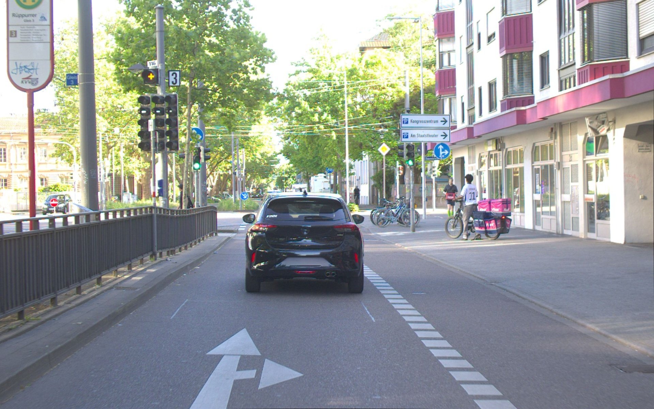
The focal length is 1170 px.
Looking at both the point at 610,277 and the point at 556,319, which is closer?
the point at 556,319

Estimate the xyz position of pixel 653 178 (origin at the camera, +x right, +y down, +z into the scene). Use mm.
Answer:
(8113, -533, 28850)

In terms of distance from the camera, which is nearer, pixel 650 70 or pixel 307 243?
pixel 307 243

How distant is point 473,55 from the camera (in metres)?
53.4

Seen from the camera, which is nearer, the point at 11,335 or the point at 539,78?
the point at 11,335

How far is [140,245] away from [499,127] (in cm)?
2424

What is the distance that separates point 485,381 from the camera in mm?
9343

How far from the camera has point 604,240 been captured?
3070 cm

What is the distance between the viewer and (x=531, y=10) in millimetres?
39056

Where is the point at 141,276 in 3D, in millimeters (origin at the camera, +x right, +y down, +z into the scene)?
(-2693, 1114, 17116)

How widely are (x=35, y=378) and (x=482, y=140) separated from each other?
40714 mm

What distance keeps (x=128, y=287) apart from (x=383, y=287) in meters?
4.25

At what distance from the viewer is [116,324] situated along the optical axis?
12.1 meters

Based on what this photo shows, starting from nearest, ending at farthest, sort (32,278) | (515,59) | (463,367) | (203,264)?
(463,367) → (32,278) → (203,264) → (515,59)

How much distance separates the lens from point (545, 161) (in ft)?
129

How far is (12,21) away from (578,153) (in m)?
24.0

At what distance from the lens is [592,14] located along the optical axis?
32.5 metres

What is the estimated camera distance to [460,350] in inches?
439

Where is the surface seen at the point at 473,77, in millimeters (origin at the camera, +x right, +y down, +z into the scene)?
(6887, -5651, 54068)

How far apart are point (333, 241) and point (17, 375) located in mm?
7851

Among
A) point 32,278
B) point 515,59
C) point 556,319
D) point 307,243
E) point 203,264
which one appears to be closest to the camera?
point 32,278

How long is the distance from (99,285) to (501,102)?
33.8 meters

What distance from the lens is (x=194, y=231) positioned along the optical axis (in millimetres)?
27257
